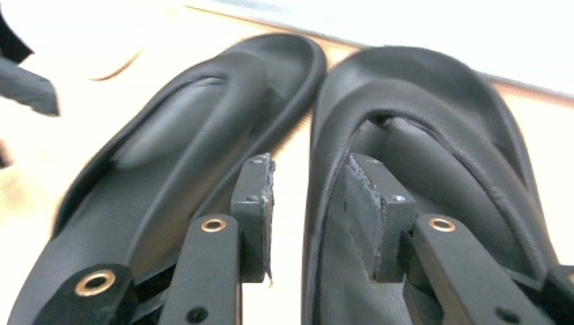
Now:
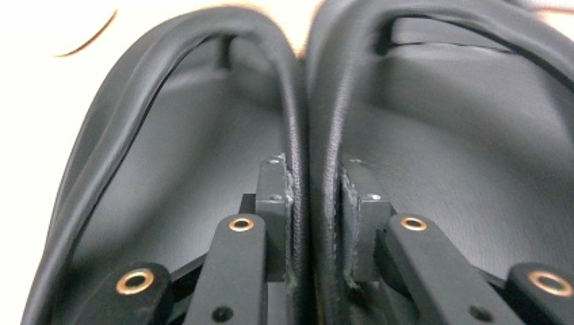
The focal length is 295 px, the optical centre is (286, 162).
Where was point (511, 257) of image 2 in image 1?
hidden
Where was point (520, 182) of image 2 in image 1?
hidden
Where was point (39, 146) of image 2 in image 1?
[78, 156]
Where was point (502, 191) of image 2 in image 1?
hidden
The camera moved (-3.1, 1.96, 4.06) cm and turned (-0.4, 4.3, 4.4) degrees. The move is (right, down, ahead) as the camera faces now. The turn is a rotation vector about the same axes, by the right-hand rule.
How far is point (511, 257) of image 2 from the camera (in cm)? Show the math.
In image 1: hidden, so can't triangulate
Depth by eye: about 11.5 cm
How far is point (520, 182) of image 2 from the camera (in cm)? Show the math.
In image 1: hidden, so can't triangulate
Depth by eye: about 13.7 cm
